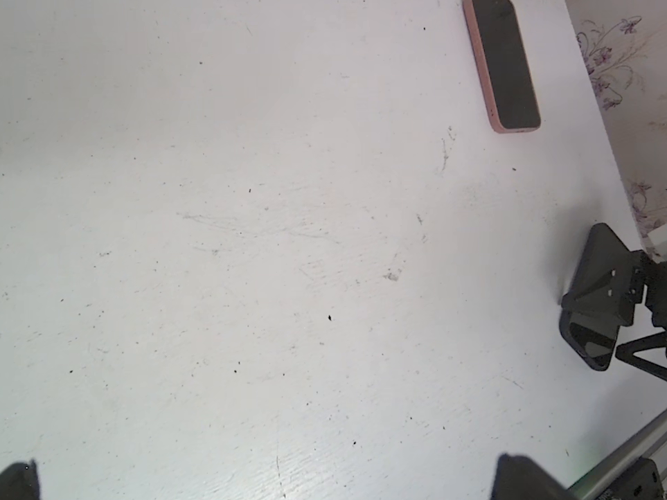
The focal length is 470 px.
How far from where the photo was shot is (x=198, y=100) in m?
0.340

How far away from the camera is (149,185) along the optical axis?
0.312 m

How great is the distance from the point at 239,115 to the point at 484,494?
0.371 meters

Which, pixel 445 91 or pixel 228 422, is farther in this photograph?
pixel 445 91

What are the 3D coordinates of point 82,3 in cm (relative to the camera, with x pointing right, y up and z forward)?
(-17.9, 16.4, 30.1)

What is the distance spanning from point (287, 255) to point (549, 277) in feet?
1.040

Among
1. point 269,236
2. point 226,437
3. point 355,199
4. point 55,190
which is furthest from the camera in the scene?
point 355,199

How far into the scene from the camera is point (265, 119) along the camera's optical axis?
0.371 metres

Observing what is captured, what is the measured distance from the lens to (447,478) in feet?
1.390

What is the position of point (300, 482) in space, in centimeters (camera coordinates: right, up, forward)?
(-2.7, -15.6, 34.7)

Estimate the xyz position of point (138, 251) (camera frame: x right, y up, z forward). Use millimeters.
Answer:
(-134, 0, 302)

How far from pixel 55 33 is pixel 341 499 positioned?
37.4cm

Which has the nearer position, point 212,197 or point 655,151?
point 212,197

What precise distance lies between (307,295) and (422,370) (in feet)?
0.417

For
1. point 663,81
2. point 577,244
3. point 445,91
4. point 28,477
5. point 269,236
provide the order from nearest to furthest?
point 28,477, point 269,236, point 445,91, point 577,244, point 663,81

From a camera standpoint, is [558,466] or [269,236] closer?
[269,236]

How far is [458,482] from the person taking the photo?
42.9 cm

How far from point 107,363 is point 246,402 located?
0.099 metres

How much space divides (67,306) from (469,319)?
347mm

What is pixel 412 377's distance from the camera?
41.7 cm

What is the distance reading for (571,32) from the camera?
642mm

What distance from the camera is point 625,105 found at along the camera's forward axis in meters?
0.711

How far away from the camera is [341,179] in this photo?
405 millimetres
